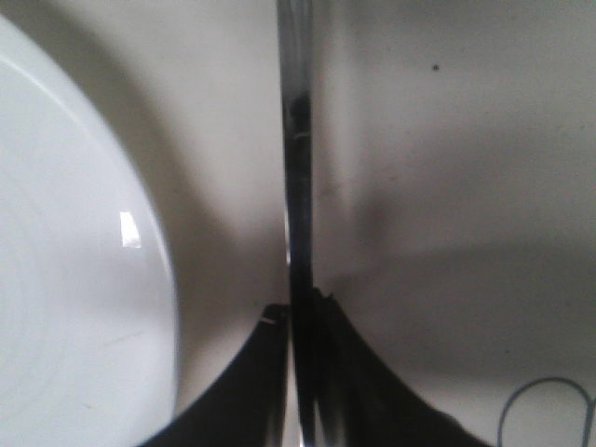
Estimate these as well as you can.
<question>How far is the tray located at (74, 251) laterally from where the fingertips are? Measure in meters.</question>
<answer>left by 0.066</answer>
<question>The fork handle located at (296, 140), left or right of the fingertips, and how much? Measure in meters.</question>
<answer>left by 0.003</answer>
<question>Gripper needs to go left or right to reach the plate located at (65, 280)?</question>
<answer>left</answer>
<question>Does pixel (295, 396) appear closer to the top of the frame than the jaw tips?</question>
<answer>no</answer>
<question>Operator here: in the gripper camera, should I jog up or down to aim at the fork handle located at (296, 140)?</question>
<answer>up</answer>
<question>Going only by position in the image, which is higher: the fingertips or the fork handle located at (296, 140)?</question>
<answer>the fork handle located at (296, 140)</answer>
